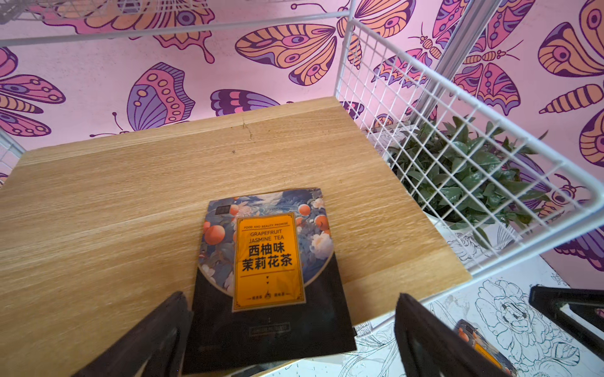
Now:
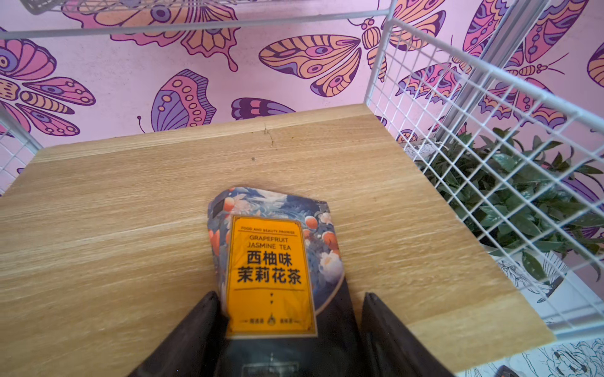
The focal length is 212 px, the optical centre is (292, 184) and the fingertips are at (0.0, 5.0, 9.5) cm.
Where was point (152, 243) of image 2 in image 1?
[146, 231]
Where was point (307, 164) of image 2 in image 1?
[282, 154]
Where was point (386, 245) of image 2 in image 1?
[348, 218]
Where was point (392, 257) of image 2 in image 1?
[352, 227]
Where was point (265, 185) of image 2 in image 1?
[245, 174]
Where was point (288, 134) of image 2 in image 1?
[264, 128]
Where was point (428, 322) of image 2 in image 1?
[378, 274]
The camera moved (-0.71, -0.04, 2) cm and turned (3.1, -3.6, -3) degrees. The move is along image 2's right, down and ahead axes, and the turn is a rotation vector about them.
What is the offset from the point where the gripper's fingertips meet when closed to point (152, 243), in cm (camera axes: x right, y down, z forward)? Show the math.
Match in image 1: (146, 231)
Lens distortion: small
Corrected for the turn = (146, 231) rotated by (-3.1, 3.6, 3) degrees = (161, 234)
Shift in x = 161 - 152 = 9 px, too small to triangulate
Depth by eye ≈ 12.2 cm
Right of the camera ≈ -8.0 cm
Down from the camera ≈ 3.2 cm
Offset = (right, down, depth) - fingertips = (-8.0, 3.2, 12.2) - (0.0, 5.0, 9.5) = (-8.0, -1.8, 2.7) cm
If I closed now, would that point be between the fingertips? no
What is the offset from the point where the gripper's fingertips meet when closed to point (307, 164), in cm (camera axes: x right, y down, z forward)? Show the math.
Match in image 1: (282, 154)
Lens distortion: small
Corrected for the turn = (282, 154) rotated by (-3.1, 3.6, 3) degrees = (297, 166)
Shift in x = 297 - 307 = -10 px
Pixels from centre = 297 - 292 = 5 px
Depth = (focal length · move right - pixels from centre · move ahead) / shift = (212 · (-0.71) - 5 · 2) / (-10) = (-150.52 - 10) / (-10) = -160.52 / (-10) = 16.1 cm
Right of the camera = (x - centre x) · depth / focal length = (307 - 292) · 16.1 / 212 = 1.1 cm
Down from the camera = (y - centre y) · depth / focal length = (164 - 184) · 16.1 / 212 = -1.5 cm
Offset = (right, down, depth) - fingertips = (1.1, -1.5, 16.1) - (0.0, 5.0, 9.5) = (1.1, -6.5, 6.6) cm
If I closed now, would that point be between the fingertips? no
